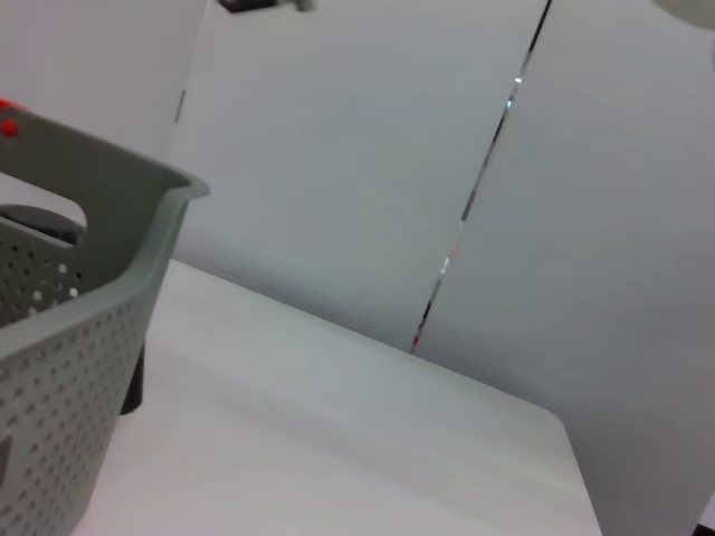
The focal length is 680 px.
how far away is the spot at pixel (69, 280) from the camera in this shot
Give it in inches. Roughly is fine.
15 inches
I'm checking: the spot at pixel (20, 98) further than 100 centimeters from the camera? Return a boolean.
False
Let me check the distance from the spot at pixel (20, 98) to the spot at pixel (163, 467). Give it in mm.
361 millimeters
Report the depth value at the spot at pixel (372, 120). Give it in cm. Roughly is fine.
84 centimeters
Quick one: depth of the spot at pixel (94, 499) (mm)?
381 millimeters
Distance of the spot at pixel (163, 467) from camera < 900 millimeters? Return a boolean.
True
